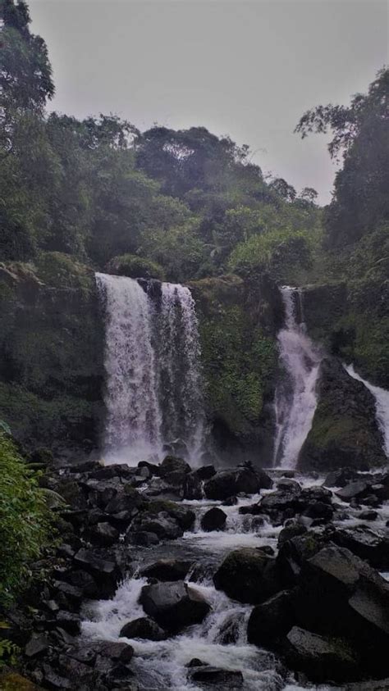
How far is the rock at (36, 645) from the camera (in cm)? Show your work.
Edges: (25, 646), (49, 646)
True span ≈ 29.7 cm
Span in the image = 49 - 25 = 24 px
Focal length ≈ 480 px
Distance from the camera = focal length * true span / span in the image = 480 * 29.7 / 24 = 594.0 cm
